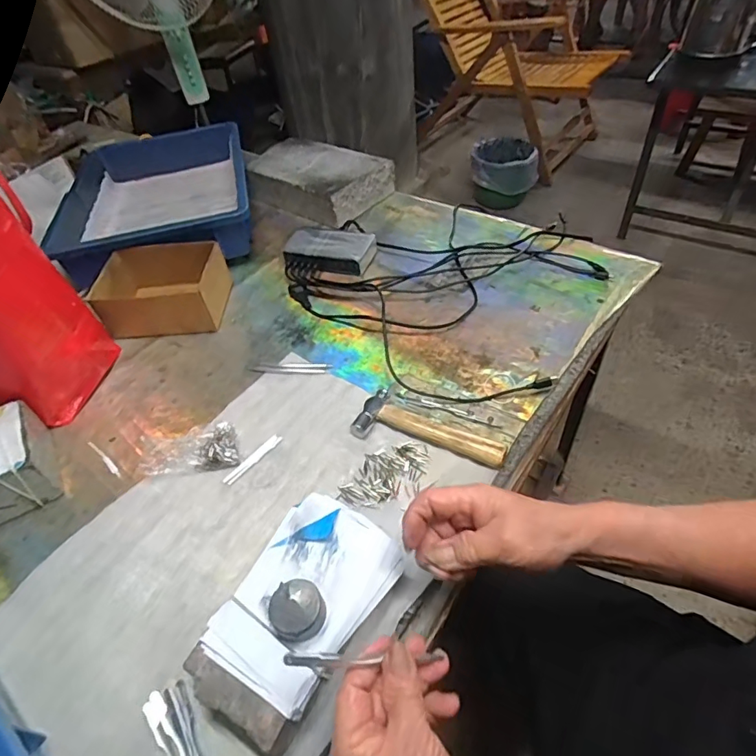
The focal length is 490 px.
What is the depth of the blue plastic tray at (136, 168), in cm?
82.5
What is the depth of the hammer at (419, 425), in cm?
51.1
